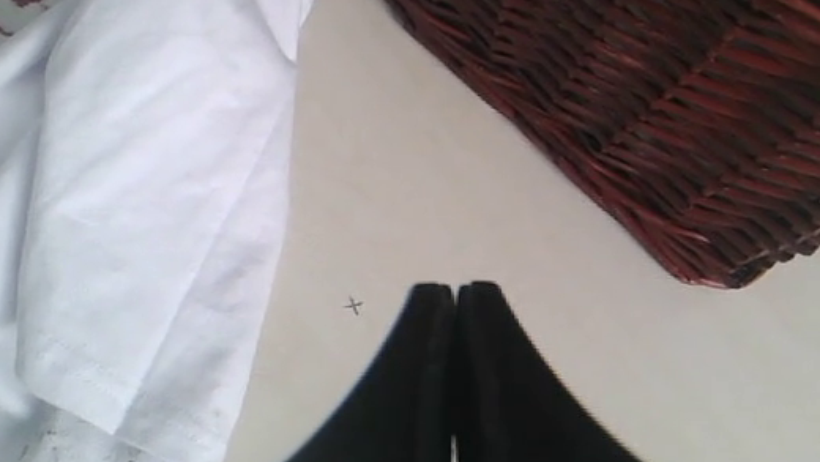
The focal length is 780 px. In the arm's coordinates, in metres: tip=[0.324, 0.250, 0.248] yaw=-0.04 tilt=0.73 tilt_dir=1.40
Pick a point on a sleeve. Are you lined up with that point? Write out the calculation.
Sleeve: at (152, 297)
Going straight down, the gripper lands at: (371, 404)
Error right in the image ≈ -0.095 m
Error up in the image ≈ 0.039 m
Image right, in the arm's axes = (cos(yaw), sin(yaw)) = (cos(-0.04), sin(-0.04)) = (0.999, -0.040)
Image up, in the arm's axes = (-sin(yaw), cos(yaw)) = (0.040, 0.999)
Move = error right * image right + error up * image up = -0.095 * (0.999, -0.040) + 0.039 * (0.040, 0.999) = (-0.093, 0.043) m
Goal = tip + move = (0.324, 0.250) + (-0.093, 0.043) = (0.231, 0.293) m
Length of the move = sqrt((-0.093)^2 + 0.043^2) = 0.102 m
Lined up (within 0.02 m)? 0.102 >= 0.02, so no
